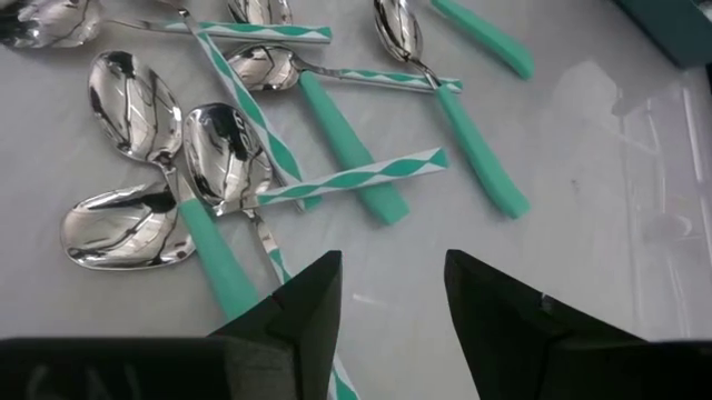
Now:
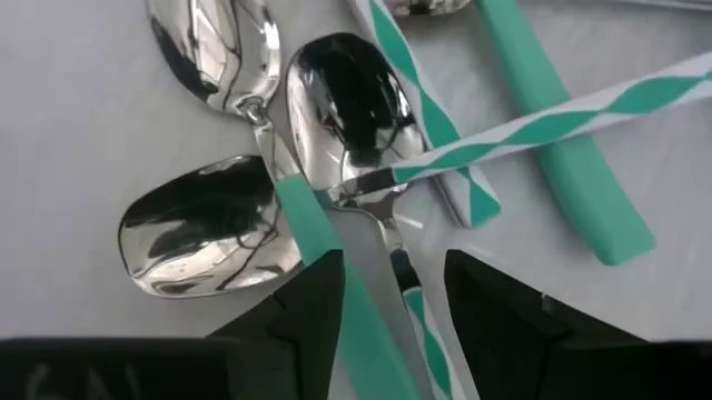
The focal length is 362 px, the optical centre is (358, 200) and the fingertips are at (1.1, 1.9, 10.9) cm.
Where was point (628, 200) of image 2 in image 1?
[393, 193]
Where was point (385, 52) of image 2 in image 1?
[246, 114]
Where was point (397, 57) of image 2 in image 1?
[255, 118]
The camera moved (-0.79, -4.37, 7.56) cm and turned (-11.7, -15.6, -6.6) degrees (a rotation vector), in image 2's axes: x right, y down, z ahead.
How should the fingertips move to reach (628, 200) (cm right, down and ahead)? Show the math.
In image 1: (393, 193)
Lens distortion: small
Without the rotation = (393, 193) rotated by (11.7, 15.6, 6.6) degrees = (505, 125)
Disparity in x = 505 − 628 = -123 px
Pixels from centre = 505 − 358 = 147 px
Depth = (focal length × move right − pixels from centre × move ahead) / disparity = (362 × (-0.79) − 147 × 7.56) / (-123) = (-285.98 − 1111.32) / (-123) = -1397.3 / (-123) = 11.4 cm
Right of the camera = (x − centre x) × depth / focal length = (628 − 358) × 11.4 / 362 = 8.5 cm
Down from the camera = (y − centre y) × depth / focal length = (200 − 200) × 11.4 / 362 = 0.0 cm
Offset = (right, down, depth) − fingertips = (8.5, 0.0, 11.4) − (1.1, 1.9, 10.9) = (7.4, -1.9, 0.5) cm
Would the fingertips close on that exact spot? no
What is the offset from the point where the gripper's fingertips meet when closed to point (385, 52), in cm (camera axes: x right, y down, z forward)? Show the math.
In image 1: (246, 114)
Lens distortion: small
Without the rotation = (246, 114) rotated by (11.7, 15.6, 6.6) degrees = (359, 29)
Disparity in x = 359 − 385 = -26 px
Pixels from centre = 359 − 358 = 1 px
Depth = (focal length × move right − pixels from centre × move ahead) / disparity = (362 × (-0.79) − 1 × 7.56) / (-26) = (-285.98 − 7.56) / (-26) = -293.54 / (-26) = 11.3 cm
Right of the camera = (x − centre x) × depth / focal length = (385 − 358) × 11.3 / 362 = 0.8 cm
Down from the camera = (y − centre y) × depth / focal length = (52 − 200) × 11.3 / 362 = -4.6 cm
Offset = (right, down, depth) − fingertips = (0.8, -4.6, 11.3) − (1.1, 1.9, 10.9) = (-0.3, -6.5, 0.4) cm
Would the fingertips close on that exact spot? no
